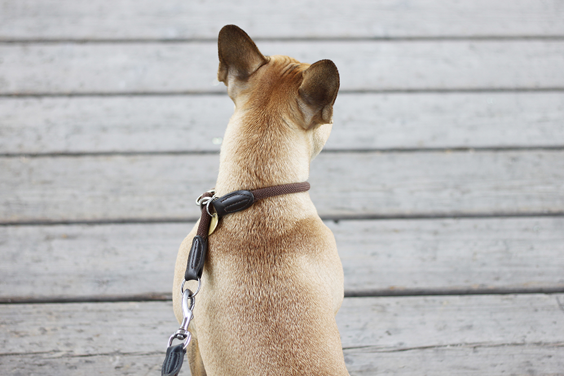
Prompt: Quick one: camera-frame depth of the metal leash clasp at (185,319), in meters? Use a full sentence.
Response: The distance between the lens and the metal leash clasp at (185,319) is 0.49 meters.

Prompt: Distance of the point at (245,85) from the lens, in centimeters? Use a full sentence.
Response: The point at (245,85) lies at roughly 60 centimeters from the camera.

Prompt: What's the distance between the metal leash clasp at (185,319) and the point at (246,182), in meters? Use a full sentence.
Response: From the metal leash clasp at (185,319) to the point at (246,182) it is 0.19 meters.

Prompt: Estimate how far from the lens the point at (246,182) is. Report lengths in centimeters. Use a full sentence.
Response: The camera is separated from the point at (246,182) by 55 centimeters.

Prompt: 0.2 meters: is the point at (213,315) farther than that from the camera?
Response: yes

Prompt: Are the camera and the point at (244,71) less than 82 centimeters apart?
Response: yes

